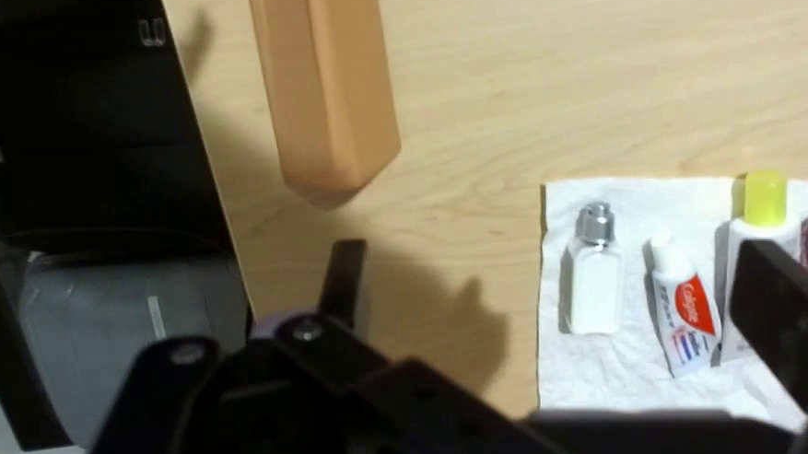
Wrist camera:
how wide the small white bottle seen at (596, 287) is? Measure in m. 0.031 m.
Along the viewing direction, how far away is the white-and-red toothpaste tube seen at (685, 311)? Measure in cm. 40.8 cm.
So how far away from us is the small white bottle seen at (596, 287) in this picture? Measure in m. 0.418 m.
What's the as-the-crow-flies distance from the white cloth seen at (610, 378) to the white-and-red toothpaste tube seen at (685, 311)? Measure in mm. 70 mm.
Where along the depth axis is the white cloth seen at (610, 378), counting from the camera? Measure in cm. 44.1 cm.
